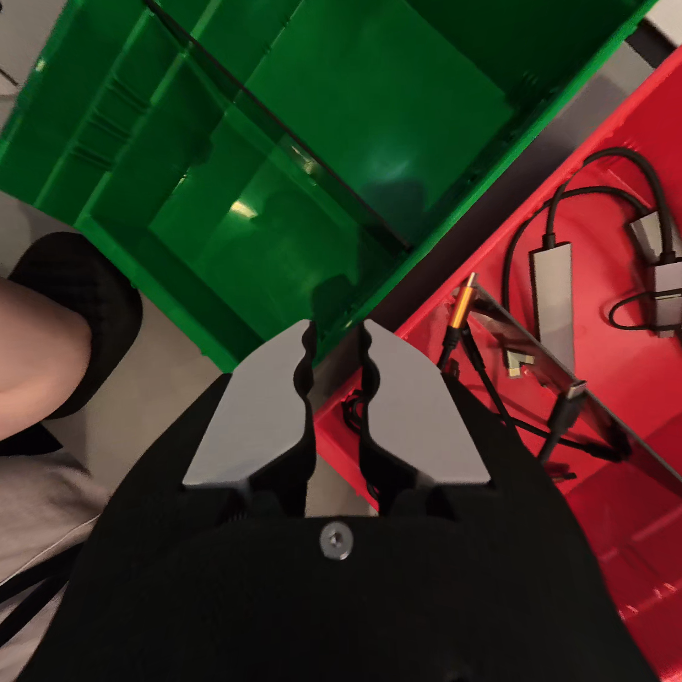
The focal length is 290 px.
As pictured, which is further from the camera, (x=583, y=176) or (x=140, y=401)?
(x=140, y=401)

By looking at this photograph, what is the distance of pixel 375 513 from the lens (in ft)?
0.856

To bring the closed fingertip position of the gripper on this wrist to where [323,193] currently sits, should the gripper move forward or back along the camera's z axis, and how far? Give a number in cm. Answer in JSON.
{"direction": "forward", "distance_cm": 8.6}

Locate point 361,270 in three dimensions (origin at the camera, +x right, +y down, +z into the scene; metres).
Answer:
(0.016, -0.058, 0.235)

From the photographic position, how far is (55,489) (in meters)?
0.303

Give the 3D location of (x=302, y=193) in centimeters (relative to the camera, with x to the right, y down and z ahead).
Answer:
(-3.1, -12.1, 23.4)

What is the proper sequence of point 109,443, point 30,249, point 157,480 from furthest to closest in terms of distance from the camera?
point 109,443 > point 30,249 > point 157,480

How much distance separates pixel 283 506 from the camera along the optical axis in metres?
0.265

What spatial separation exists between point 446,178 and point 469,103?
0.169 feet

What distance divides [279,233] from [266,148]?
6.8cm

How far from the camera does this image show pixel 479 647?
0.039 metres

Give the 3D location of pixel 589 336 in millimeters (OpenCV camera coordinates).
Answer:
(187, -3, 215)

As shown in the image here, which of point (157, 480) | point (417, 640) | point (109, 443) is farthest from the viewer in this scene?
point (109, 443)

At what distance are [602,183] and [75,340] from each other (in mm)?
435

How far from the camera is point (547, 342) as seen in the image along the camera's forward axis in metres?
0.199

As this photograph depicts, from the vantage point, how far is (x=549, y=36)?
0.507ft

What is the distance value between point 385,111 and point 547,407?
260 millimetres

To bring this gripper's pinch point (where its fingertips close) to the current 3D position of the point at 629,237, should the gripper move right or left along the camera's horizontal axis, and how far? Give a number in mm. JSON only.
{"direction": "right", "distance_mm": 204}

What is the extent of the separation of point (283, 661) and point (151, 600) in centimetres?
2.2

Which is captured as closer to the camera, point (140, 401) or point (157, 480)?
point (157, 480)

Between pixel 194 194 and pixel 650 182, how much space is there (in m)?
0.315

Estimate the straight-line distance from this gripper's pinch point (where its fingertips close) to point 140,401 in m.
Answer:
0.254

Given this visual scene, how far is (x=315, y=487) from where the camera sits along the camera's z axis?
0.883 feet

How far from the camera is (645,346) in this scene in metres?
0.209

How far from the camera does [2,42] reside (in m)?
0.259

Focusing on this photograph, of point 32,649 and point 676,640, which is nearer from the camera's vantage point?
point 676,640

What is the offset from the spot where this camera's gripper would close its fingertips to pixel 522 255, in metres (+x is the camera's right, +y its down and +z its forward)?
(0.138, -0.057, 0.070)
